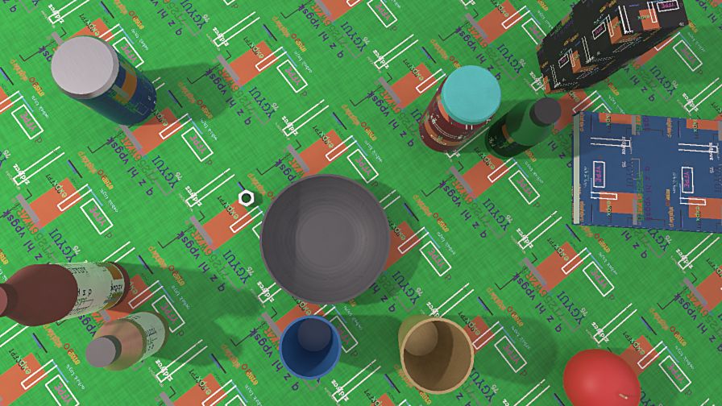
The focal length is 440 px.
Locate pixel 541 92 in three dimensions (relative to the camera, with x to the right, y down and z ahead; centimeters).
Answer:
(25.5, -15.6, 61.9)

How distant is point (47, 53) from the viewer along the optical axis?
0.591 metres

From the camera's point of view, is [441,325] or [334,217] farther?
[334,217]

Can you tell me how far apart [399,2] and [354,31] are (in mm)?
78

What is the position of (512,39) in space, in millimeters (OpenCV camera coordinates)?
(217, -233, 625)

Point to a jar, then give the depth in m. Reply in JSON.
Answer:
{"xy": [459, 108], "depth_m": 0.464}

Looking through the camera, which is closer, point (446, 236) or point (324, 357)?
point (324, 357)

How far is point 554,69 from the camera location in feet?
1.918

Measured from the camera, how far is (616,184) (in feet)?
1.928

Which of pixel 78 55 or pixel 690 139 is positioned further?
pixel 690 139

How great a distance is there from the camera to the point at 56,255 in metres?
0.563

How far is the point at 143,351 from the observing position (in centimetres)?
48.9

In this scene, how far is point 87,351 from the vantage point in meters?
0.448

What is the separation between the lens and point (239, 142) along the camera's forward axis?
59.0cm

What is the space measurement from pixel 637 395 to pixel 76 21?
85.4 cm

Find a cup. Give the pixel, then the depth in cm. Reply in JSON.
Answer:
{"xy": [434, 353], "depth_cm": 55.8}

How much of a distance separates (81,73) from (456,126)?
0.414 metres

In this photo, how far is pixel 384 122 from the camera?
0.603m

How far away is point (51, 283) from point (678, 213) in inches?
29.29

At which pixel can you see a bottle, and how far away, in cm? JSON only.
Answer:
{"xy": [127, 341], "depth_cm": 47.0}
